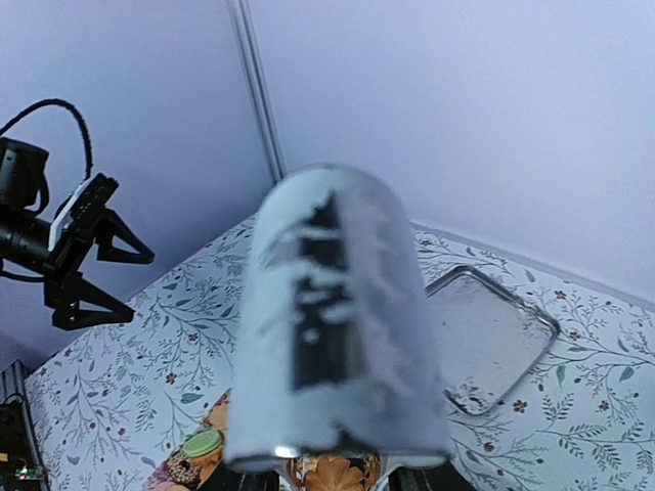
Query: Tapping the tray seen at (494,335) on its left edge sends it which way, away from the centre or toward the centre of the image?
A. away from the centre
B. toward the centre
Result: A
Query: After the wrist spins the camera 360 degrees about its viewing axis, where does the tray seen at (494,335) appear, left or right?
A. left
B. right
Result: B
